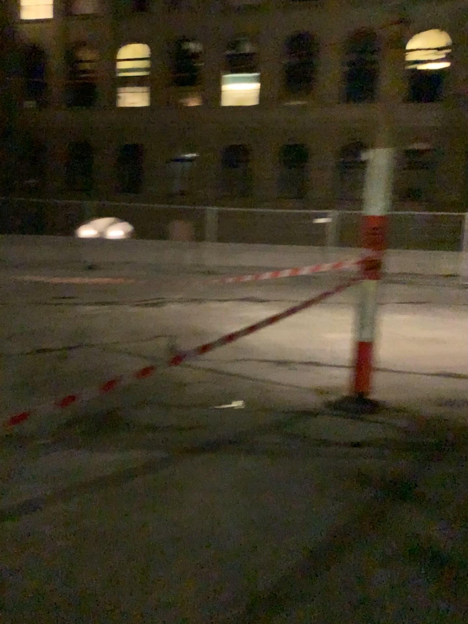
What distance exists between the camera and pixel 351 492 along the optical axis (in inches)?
107

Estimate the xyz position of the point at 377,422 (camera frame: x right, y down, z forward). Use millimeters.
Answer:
(1044, 841, 3744)

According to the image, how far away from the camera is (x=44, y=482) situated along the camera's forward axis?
9.18 ft

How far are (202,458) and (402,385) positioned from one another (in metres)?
2.27

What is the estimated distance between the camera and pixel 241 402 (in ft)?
13.4

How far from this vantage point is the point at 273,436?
3445mm

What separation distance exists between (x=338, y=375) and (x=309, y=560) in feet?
9.07

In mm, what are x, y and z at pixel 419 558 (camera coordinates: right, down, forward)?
(786, 1068, 2191)

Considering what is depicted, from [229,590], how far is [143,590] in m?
0.33

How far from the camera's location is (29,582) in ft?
6.59

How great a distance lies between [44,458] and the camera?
121 inches

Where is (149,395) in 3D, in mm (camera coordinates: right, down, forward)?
(-684, 728, 4211)

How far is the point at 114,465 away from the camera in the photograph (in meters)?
3.00

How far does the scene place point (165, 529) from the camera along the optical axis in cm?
238

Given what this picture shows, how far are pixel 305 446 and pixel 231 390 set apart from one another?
118cm

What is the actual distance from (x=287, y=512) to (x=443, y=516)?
0.75 m

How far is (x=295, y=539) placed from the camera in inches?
90.9
